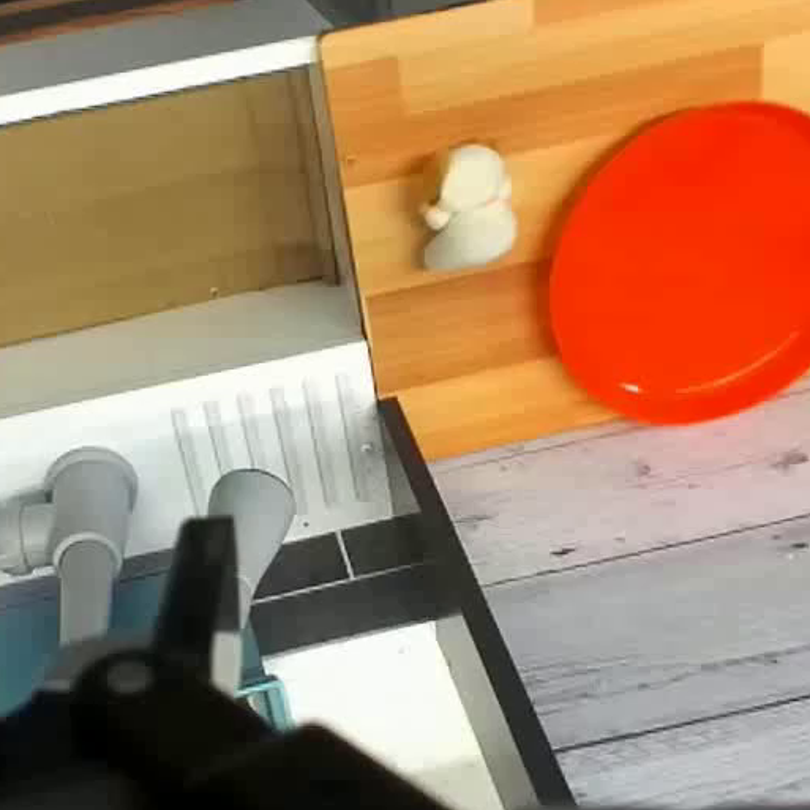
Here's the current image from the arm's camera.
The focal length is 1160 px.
Input: If the camera can't move and both are equally far away, which of the doll or the orange plate at [714, 261] would need a more wide-angle setting to fill the picture?
Output: the orange plate
Input: Does the orange plate at [714, 261] appear somewhere other than left of the photo's centre?
Output: yes
Input: Is the orange plate at [714, 261] less or more of a hazard to an arm working on the left side of the view than to one on the right?
Output: less
